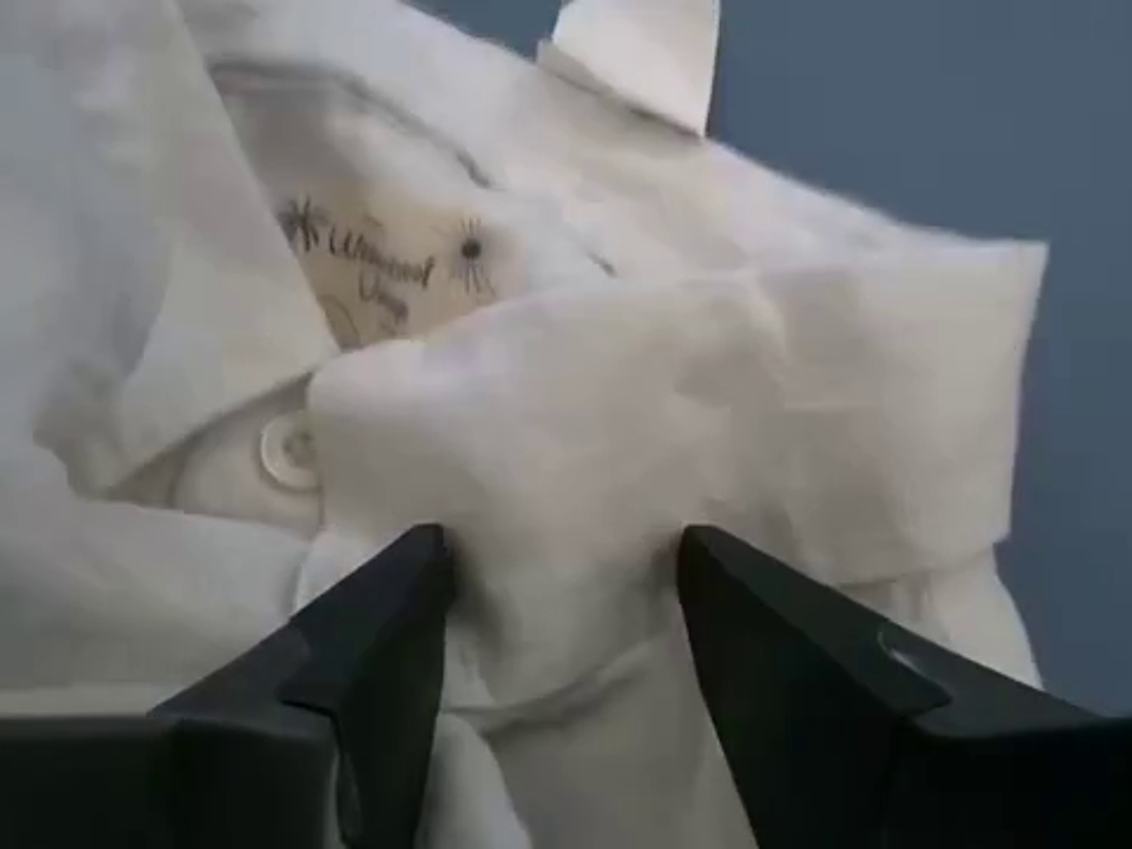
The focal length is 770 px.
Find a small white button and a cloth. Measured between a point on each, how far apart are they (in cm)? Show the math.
Small white button: pixel (288, 458), depth: about 12.3 cm
Cloth: pixel (232, 284), depth: about 13.1 cm
Offset in the image plane: about 3.2 cm
Depth offset = 13.1 - 12.3 = 0.8 cm
Distance = sqrt(offset in the image plane^2 + depth offset^2) = sqrt(3.2^2 + 0.8^2) = 3.3 cm
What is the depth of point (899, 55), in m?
0.158
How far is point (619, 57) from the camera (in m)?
0.158
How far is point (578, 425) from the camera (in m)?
0.113
